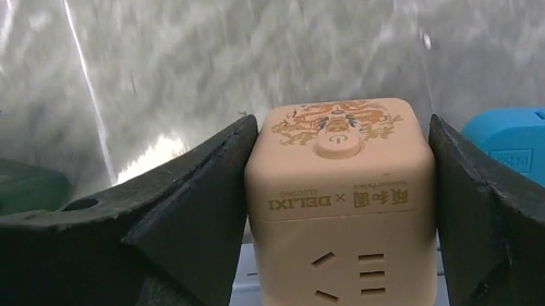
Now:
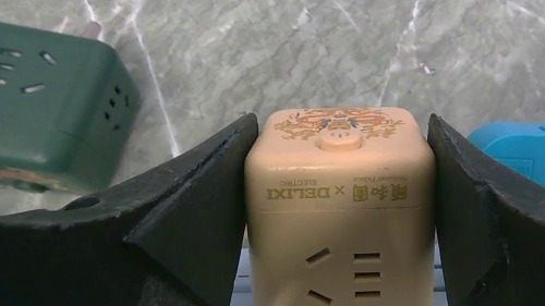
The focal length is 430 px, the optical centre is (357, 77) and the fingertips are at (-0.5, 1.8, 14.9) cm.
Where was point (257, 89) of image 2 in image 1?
[206, 58]
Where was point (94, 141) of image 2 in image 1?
out of view
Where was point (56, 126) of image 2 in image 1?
out of view
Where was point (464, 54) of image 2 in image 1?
[481, 21]
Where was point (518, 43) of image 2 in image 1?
out of view
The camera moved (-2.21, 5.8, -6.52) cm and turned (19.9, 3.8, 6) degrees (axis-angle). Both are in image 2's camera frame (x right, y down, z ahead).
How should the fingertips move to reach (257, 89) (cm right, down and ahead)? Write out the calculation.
Same point in image 1: (206, 58)
Lens distortion: small
With the camera's turn undone = (206, 58) rotated by (-19.9, -3.8, -6) degrees = (171, 232)
Parallax in y = 232 - 89 = 143 px
Pixels from centre = 232 - 77 = 155 px
Depth = (focal length * move down - pixels from centre * move ahead) / parallax = (430 * 5.8 - 155 * (-6.52)) / 143 = (2494 - (-1010.6)) / 143 = 3504.6 / 143 = 24.5 cm
Right of the camera = (x - centre x) * depth / focal length = (257 - 357) * 24.5 / 430 = -5.7 cm
Down from the camera = (y - centre y) * depth / focal length = (89 - 77) * 24.5 / 430 = 0.7 cm
Offset = (right, down, depth) - fingertips = (-5.7, 0.7, 24.5) - (-0.5, 1.8, 14.9) = (-5.2, -1.1, 9.6) cm
Is that point where the fingertips would close? no
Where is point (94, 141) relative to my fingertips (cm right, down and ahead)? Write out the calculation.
Same point in image 1: out of view, so can't triangulate
Estimated depth ≈ 17.8 cm
Right of the camera = (x - centre x) * depth / focal length = (94 - 357) * 17.8 / 430 = -10.9 cm
Down from the camera = (y - centre y) * depth / focal length = (141 - 77) * 17.8 / 430 = 2.6 cm
Offset = (right, down, depth) - fingertips = (-10.9, 2.6, 17.8) - (-0.5, 1.8, 14.9) = (-10.4, 0.8, 2.9) cm
Is that point where the fingertips would close? no
